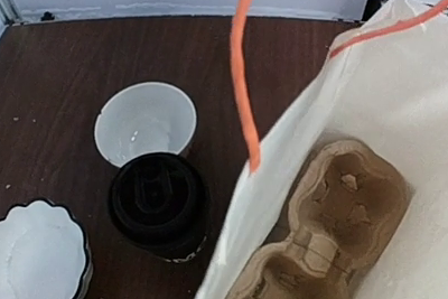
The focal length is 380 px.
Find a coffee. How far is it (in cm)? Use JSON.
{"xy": [158, 204], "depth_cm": 29.7}
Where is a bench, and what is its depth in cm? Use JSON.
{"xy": [37, 75], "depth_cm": 54.2}
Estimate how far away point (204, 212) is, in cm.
31.1
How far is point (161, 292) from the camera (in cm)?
37.2
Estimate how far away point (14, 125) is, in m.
0.491
